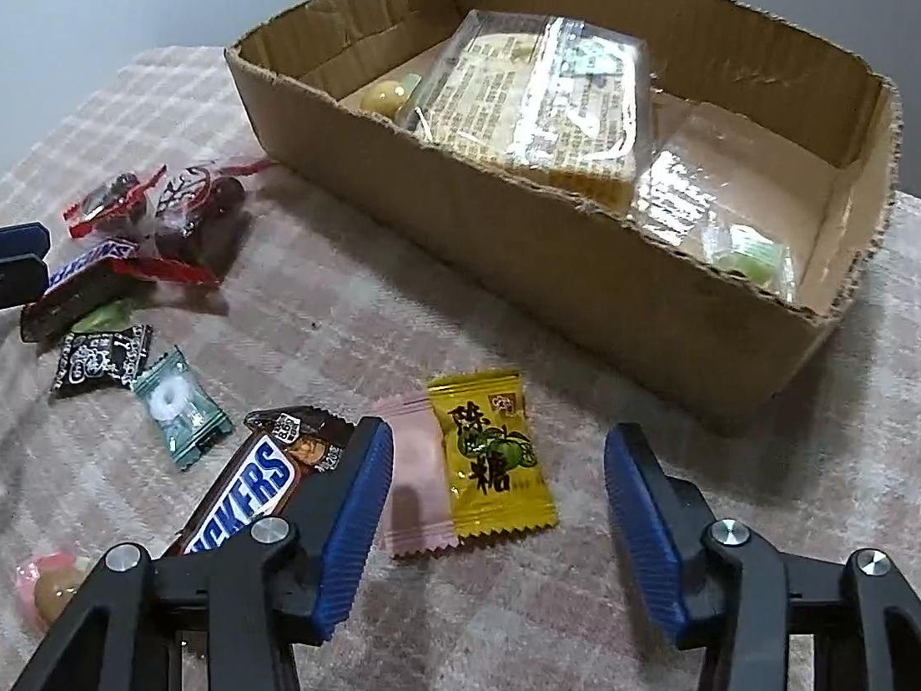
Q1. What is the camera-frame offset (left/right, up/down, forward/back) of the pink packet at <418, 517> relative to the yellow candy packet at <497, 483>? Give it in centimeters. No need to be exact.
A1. left: 2, down: 1, back: 0

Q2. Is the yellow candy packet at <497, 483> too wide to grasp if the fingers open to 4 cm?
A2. No

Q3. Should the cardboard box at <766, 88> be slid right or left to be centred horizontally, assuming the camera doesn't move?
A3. left

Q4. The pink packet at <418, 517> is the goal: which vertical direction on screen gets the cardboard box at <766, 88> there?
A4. down

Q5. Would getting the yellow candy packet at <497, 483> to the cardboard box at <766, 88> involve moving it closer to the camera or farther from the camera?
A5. farther

